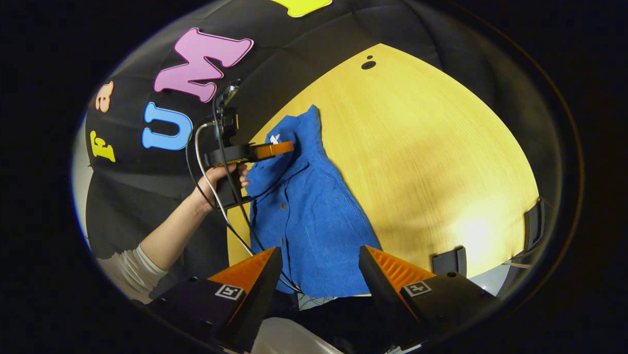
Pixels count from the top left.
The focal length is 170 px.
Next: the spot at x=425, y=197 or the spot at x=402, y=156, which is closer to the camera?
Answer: the spot at x=425, y=197
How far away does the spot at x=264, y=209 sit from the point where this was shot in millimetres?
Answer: 519 mm
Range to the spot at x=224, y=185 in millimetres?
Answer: 283 mm
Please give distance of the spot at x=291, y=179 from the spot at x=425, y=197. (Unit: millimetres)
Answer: 341 mm
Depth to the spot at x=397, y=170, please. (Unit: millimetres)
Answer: 265 mm
